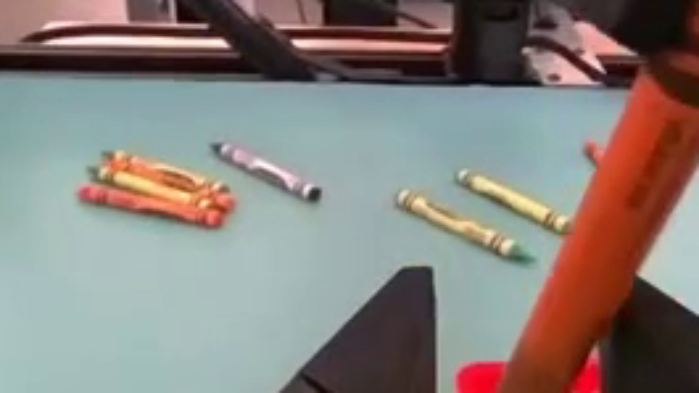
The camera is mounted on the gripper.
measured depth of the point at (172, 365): 375 mm
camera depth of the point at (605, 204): 82 mm
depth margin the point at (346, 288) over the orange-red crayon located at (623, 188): 344 mm
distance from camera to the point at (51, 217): 479 mm
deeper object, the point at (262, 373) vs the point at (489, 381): the point at (262, 373)
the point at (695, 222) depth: 474 mm
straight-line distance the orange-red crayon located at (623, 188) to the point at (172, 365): 320 mm
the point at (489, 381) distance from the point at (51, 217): 288 mm
